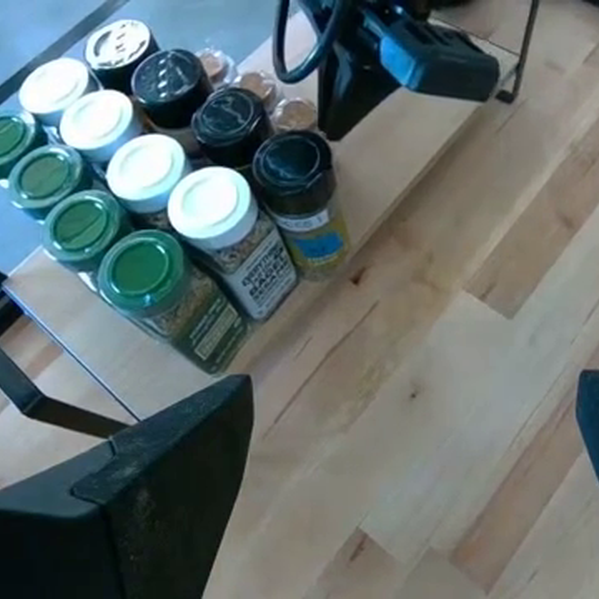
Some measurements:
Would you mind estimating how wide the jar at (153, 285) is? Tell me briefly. The jar at (153, 285) is approximately 4.0 cm in width.
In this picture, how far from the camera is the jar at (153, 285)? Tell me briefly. In this image, the depth of the jar at (153, 285) is roughly 26.3 cm.
